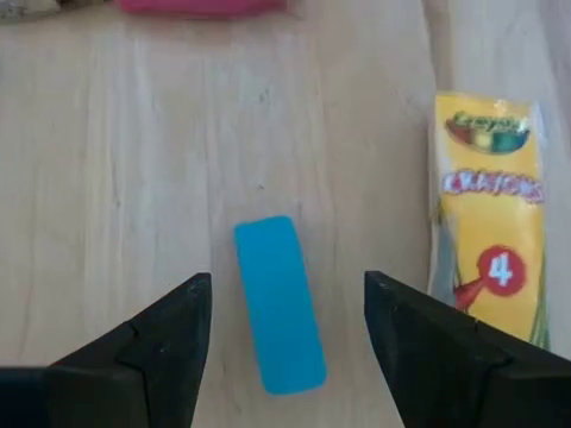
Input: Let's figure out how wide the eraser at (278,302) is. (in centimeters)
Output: 2.2 centimeters.
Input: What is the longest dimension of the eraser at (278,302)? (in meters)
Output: 0.061 meters.
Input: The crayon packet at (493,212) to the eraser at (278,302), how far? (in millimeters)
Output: 79 millimeters.
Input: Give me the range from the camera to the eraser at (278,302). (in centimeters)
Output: 13.3 centimeters.
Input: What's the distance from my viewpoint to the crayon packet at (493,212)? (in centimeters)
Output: 13.0 centimeters.
